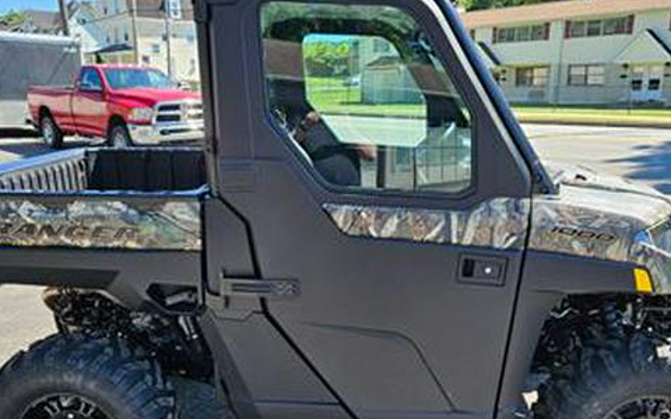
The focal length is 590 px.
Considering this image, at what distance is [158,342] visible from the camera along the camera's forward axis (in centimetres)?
283

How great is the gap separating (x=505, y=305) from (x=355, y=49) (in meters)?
1.13

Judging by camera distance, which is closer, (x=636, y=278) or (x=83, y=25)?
(x=636, y=278)

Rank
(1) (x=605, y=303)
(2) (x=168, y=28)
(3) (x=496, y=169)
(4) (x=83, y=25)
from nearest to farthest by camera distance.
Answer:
(3) (x=496, y=169)
(1) (x=605, y=303)
(2) (x=168, y=28)
(4) (x=83, y=25)

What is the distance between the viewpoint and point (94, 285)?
243 cm

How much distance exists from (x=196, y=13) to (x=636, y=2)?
141 ft

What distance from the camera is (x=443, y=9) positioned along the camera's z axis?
217cm

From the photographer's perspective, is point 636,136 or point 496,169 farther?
point 636,136

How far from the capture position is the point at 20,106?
16852mm

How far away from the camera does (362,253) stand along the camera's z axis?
2221mm

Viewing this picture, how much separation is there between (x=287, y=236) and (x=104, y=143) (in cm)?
1233

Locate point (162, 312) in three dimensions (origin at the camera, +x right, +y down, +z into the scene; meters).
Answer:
(-0.72, 0.43, 2.45)

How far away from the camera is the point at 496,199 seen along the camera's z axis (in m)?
2.16

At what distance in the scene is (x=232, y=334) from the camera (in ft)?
7.63

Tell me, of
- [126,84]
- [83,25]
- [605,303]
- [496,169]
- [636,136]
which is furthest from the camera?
[83,25]

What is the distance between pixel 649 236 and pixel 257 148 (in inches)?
59.3

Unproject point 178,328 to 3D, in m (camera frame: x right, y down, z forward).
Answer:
(-0.72, 0.55, 2.68)

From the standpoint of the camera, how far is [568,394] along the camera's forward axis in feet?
7.73

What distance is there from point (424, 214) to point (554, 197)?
49 cm

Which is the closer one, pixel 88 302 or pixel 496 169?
pixel 496 169

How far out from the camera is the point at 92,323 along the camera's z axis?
10.1 ft

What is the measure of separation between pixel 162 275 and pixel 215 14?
40.5 inches

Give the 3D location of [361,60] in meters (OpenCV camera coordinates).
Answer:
(0.10, -0.58, 2.32)
